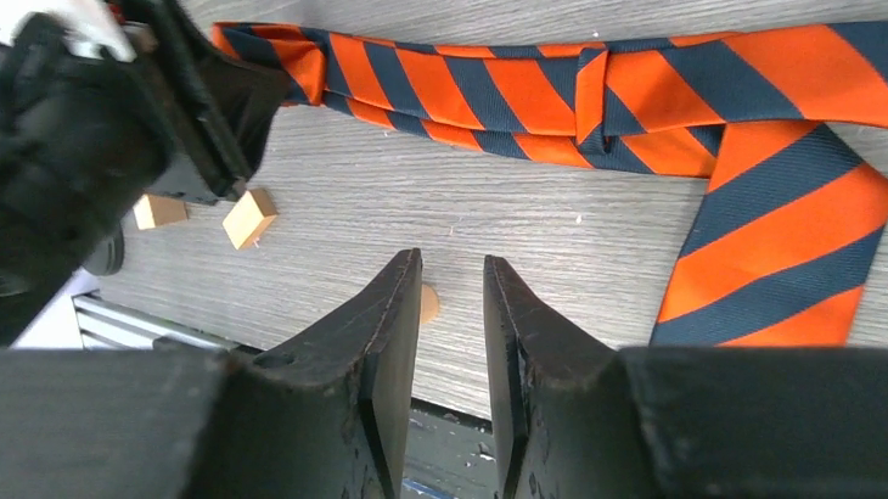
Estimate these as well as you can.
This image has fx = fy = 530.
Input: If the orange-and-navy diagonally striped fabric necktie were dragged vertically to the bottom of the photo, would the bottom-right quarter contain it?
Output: yes
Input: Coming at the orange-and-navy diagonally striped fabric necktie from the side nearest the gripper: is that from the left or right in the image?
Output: left
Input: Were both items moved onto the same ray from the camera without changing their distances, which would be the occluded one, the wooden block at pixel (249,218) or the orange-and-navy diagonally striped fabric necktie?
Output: the wooden block
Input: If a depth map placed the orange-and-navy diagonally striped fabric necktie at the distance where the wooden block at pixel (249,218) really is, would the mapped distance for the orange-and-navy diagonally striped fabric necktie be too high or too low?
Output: too high
